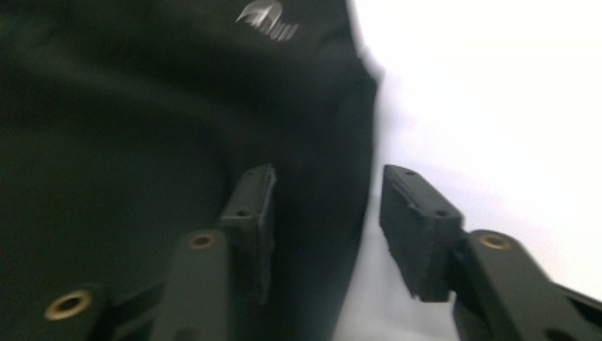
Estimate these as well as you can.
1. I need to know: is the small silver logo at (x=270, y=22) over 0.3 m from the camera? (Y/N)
N
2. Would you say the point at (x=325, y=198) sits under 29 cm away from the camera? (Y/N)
Y
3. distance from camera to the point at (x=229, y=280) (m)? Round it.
0.06 m
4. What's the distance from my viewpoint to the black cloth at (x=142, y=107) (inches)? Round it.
6 in
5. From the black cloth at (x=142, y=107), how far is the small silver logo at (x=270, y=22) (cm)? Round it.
9 cm
